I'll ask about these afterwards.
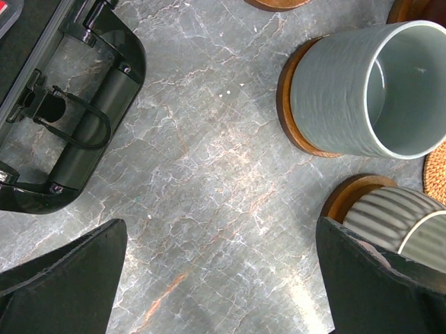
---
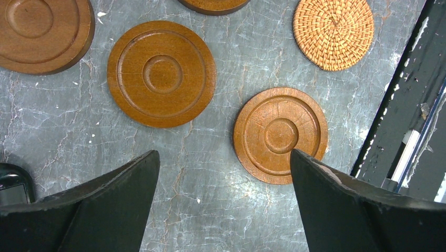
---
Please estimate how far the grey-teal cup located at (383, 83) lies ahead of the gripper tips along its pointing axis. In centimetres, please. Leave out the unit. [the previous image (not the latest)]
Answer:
17.9
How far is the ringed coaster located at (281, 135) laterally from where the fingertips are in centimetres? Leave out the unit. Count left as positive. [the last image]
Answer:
-6.4
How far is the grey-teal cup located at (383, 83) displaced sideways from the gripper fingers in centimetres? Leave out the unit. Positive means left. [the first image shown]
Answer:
-14.9
